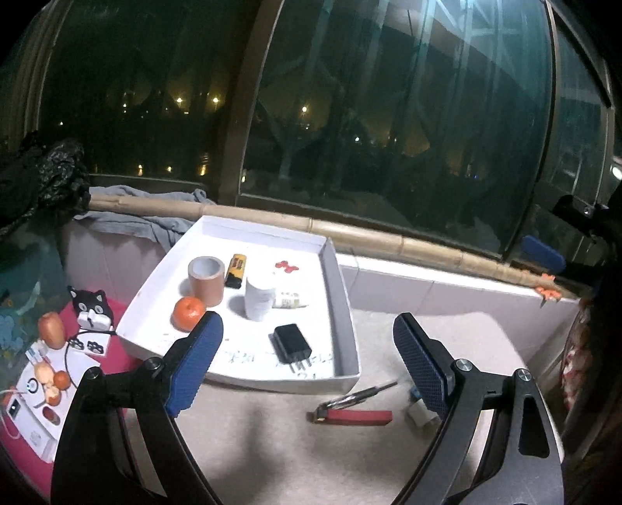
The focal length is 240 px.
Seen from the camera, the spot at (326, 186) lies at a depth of 52.0cm.
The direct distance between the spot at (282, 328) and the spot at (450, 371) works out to 21.9cm.
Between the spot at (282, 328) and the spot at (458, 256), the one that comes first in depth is the spot at (282, 328).
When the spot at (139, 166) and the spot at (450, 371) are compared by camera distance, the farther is the spot at (139, 166).
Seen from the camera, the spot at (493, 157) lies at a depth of 49.1cm.
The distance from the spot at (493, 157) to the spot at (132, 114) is 99.7cm.
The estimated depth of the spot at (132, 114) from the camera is 42.0cm.
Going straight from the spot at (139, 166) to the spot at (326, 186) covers 49.6cm.
